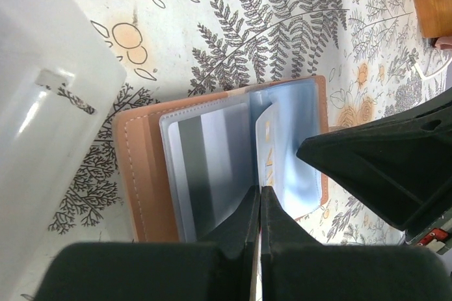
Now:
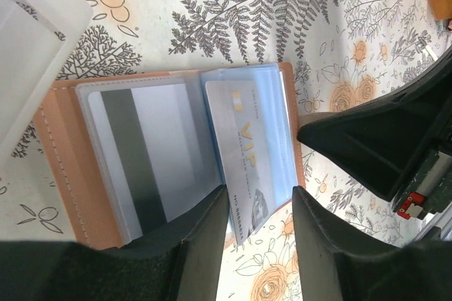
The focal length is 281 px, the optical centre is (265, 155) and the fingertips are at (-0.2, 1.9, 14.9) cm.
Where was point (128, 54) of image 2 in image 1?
[145, 101]
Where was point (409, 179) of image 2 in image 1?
[432, 214]
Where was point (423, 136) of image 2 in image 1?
out of view
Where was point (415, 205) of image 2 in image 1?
[438, 241]
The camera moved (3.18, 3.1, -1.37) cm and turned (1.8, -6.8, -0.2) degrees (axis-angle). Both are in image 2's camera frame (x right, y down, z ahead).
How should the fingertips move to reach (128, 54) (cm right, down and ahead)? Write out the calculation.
In image 1: (145, 101)
Lens distortion: small
With the camera's turn undone = (145, 101) rotated by (-1.8, 6.8, 0.2) degrees = (183, 112)
Disparity in y = 112 - 54 = 58 px
Pixels from centre = 112 - 155 = -43 px
Depth = (focal length × move down - pixels from centre × move ahead) / disparity = (281 × 3.1 - (-43) × (-1.37)) / 58 = (871.1 - 58.91) / 58 = 812.19 / 58 = 14.0 cm
Right of the camera = (x - centre x) × depth / focal length = (128 - 265) × 14.0 / 281 = -6.8 cm
Down from the camera = (y - centre y) × depth / focal length = (54 - 155) × 14.0 / 281 = -5.0 cm
From the fingertips = (right, down, depth) - fingertips = (-6.8, -5.0, 14.0) - (-0.2, 1.9, 14.9) = (-6.6, -6.9, -0.9) cm
Would closing now pinch that exact spot? no
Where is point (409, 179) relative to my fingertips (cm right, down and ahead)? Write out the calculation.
In image 1: (432, 214)
Lens distortion: small
With the camera's turn undone = (432, 214) rotated by (-1.8, 6.8, 0.2) degrees = (482, 229)
Disparity in x = 482 - 409 = 73 px
Pixels from centre = 482 - 265 = 217 px
Depth = (focal length × move right - pixels from centre × move ahead) / disparity = (281 × 3.18 - 217 × (-1.37)) / 73 = (893.58 - (-297.29)) / 73 = 1190.87 / 73 = 16.3 cm
Right of the camera = (x - centre x) × depth / focal length = (409 - 265) × 16.3 / 281 = 8.4 cm
Down from the camera = (y - centre y) × depth / focal length = (179 - 155) × 16.3 / 281 = 1.4 cm
From the fingertips = (right, down, depth) - fingertips = (8.4, 1.4, 16.3) - (-0.2, 1.9, 14.9) = (8.6, -0.5, 1.4) cm
Would closing now pinch that exact spot? no
